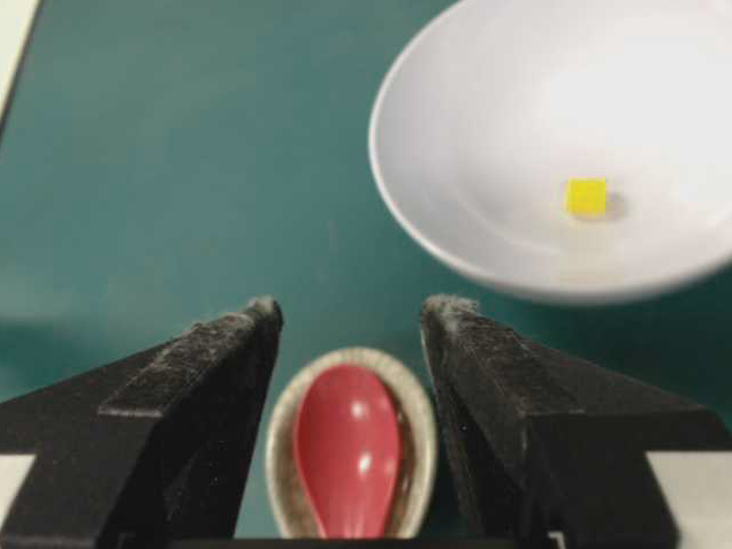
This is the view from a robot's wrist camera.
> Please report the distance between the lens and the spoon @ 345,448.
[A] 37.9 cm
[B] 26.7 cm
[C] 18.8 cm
B
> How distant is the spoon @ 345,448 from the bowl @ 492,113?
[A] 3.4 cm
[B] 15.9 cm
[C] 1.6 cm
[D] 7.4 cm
B
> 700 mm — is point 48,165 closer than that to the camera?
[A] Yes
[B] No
A
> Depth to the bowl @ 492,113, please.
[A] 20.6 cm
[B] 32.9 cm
B
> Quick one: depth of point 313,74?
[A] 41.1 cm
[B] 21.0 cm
A
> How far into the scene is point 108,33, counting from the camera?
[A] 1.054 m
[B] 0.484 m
B
